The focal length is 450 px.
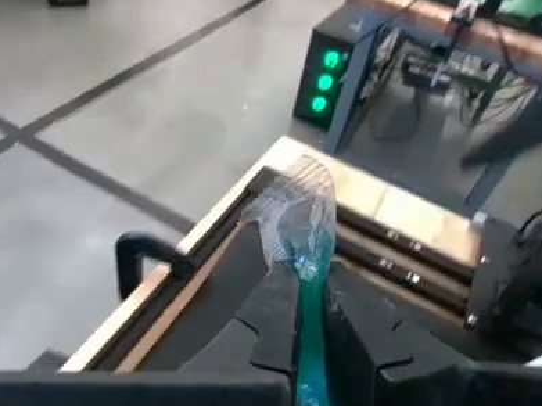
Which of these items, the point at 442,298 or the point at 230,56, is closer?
the point at 442,298

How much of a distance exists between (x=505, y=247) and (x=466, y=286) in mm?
94

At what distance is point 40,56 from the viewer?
2431mm

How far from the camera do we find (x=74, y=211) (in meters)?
1.694

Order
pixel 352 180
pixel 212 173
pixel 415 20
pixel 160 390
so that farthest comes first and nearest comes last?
pixel 212 173 > pixel 415 20 > pixel 352 180 > pixel 160 390

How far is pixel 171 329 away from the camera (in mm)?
480

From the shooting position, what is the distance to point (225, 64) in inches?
105.05

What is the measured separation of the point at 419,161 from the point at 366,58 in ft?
2.378

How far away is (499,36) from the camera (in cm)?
127.6

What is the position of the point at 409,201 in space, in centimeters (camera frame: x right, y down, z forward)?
(21.1, -0.2, 68.6)

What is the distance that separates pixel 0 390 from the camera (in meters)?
0.034

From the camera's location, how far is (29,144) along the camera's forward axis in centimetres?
192.1

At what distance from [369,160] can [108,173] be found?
3.707 ft

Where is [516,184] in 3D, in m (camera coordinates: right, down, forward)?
(1.174, -0.086, 2.149)

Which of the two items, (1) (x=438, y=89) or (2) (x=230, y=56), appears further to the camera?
(2) (x=230, y=56)

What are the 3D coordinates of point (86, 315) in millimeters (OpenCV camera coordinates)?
(-582, 354, 1401)

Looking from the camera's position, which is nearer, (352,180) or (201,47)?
(352,180)

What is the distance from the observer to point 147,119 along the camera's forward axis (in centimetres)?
217.7

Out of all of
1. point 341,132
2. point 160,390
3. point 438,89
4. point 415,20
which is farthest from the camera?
point 438,89

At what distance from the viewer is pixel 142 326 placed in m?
0.470

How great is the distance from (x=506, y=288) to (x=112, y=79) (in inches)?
90.09

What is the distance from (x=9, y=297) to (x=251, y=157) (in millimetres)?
1136

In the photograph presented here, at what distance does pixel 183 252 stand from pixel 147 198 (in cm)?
135.2
